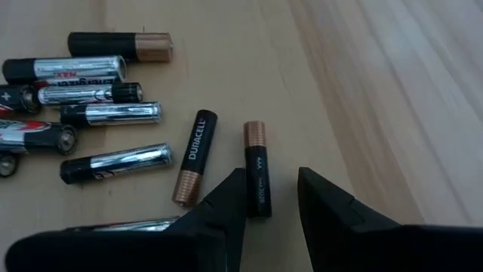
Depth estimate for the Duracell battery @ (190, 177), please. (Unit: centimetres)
Close to 10.2 cm.
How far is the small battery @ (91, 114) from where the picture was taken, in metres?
Depth: 0.109 m.
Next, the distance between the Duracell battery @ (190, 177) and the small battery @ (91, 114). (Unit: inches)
Around 2.1 in.
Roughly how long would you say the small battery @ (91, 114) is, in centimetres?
Estimated 4.3 cm.
